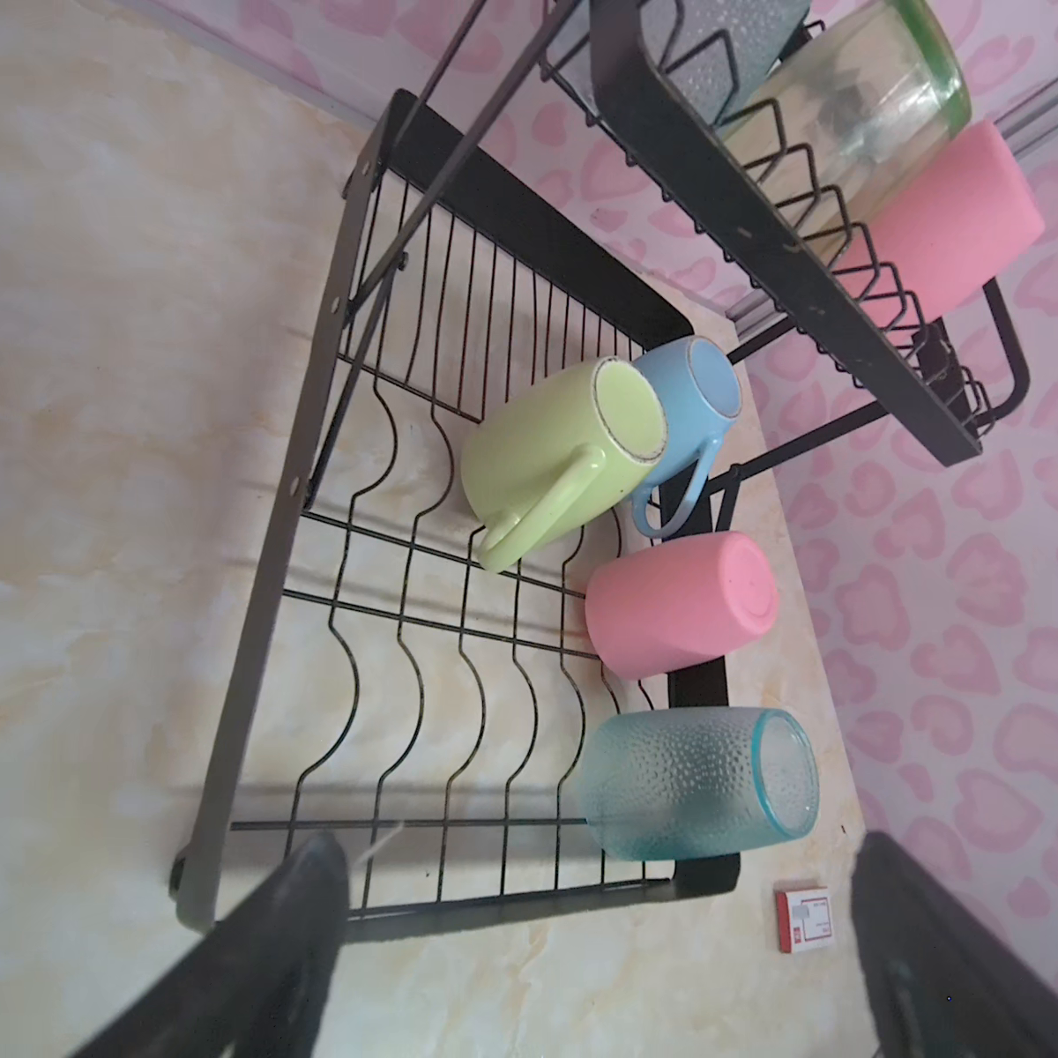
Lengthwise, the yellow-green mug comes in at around 12 cm.
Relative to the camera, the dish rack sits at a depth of 32 cm.
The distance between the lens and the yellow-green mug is 31 cm.
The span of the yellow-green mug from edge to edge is 8 cm.
